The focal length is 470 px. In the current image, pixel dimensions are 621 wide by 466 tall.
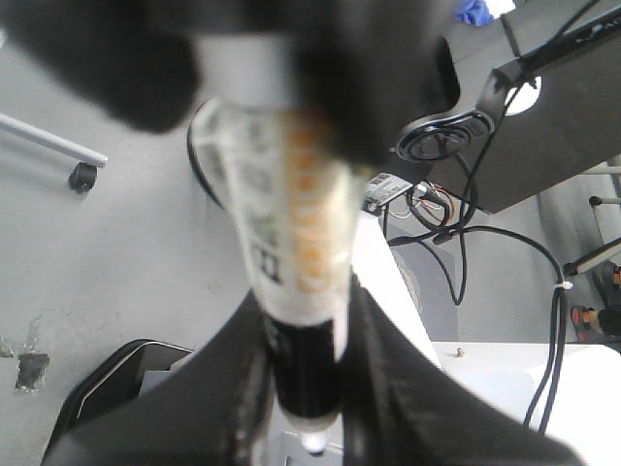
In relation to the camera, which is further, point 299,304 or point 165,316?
point 165,316

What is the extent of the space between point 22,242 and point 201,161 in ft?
3.599

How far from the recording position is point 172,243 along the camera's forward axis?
124.4cm

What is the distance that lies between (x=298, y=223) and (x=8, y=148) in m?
1.233

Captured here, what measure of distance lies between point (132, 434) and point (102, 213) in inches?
47.83

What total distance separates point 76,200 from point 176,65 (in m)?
1.207

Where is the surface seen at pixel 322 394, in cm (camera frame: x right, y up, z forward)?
(0.2, -4.0, 10.4)

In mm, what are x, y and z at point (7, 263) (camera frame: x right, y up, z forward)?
(-630, -108, 995)

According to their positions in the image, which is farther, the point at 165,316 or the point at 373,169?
the point at 165,316

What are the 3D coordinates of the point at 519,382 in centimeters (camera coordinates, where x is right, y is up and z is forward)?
(22.9, -18.8, 52.7)

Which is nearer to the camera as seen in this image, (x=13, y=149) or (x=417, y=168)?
(x=417, y=168)

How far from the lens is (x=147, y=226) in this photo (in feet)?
4.018

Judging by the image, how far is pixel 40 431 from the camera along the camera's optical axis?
2.991ft

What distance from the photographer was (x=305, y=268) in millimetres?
83

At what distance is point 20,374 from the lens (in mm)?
930

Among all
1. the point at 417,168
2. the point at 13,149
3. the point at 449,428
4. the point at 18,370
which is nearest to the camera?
the point at 449,428

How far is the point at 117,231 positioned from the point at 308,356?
3.858 feet

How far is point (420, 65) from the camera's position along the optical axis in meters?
0.066

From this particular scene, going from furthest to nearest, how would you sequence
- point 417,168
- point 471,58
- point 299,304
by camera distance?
point 417,168
point 471,58
point 299,304

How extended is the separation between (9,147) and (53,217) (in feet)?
0.627

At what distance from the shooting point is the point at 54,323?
3.285 ft

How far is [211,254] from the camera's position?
4.257 ft

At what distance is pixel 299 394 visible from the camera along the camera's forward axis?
10.3cm
